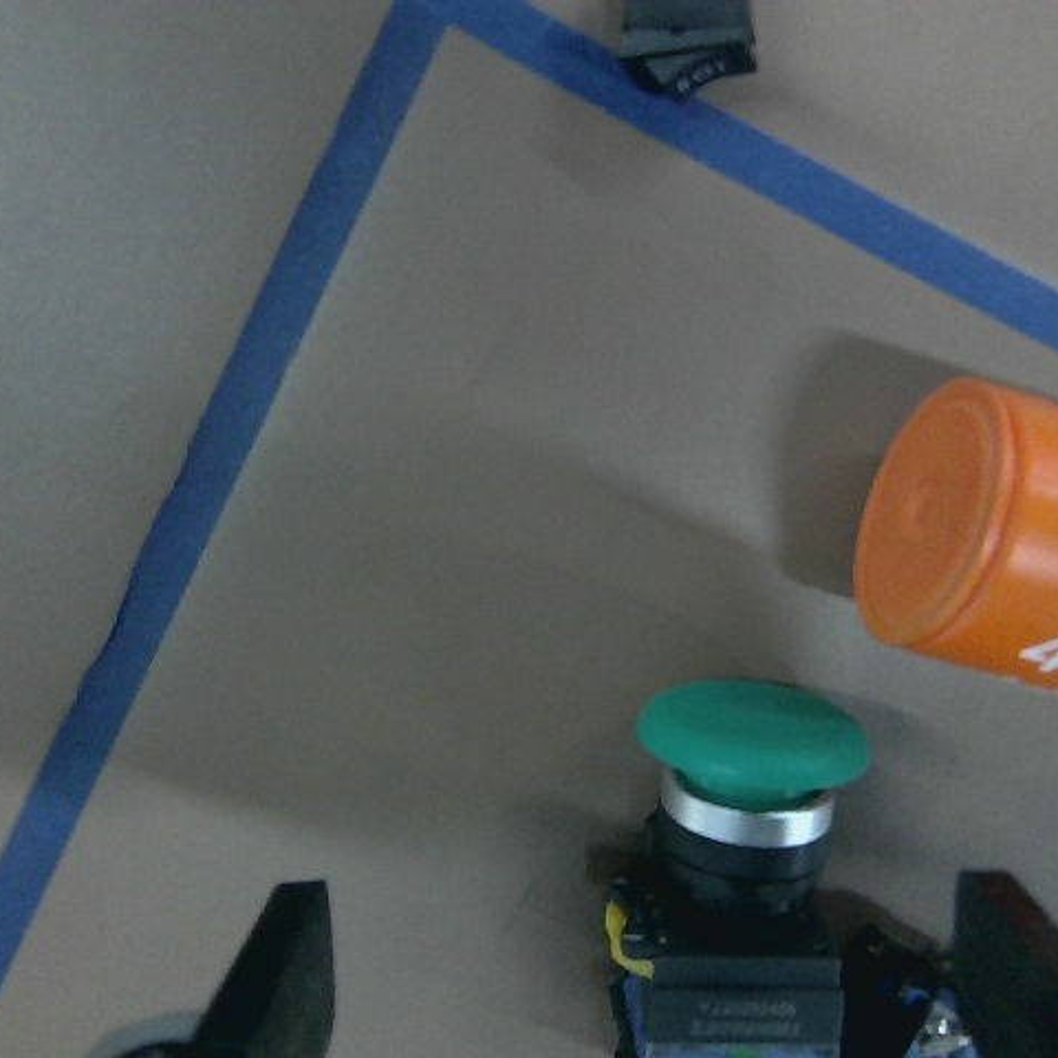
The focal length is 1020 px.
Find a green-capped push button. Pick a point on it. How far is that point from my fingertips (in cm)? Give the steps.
Where the fingertips would meet: at (634, 899), depth ≈ 16.0 cm
Green-capped push button: at (752, 748), depth ≈ 16.1 cm
Ahead = object depth − fingertip depth = 16.1 − 16.0 = 0.1 cm
Right of the fingertips ≈ 1.9 cm
Down from the fingertips ≈ -2.4 cm
Distance = √(ahead² + right² + down²) = √(0.1² + 1.9² + (-2.4)²) = 3.1 cm
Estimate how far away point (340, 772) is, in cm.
18.9
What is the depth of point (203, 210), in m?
0.18
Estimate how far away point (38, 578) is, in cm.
18.2
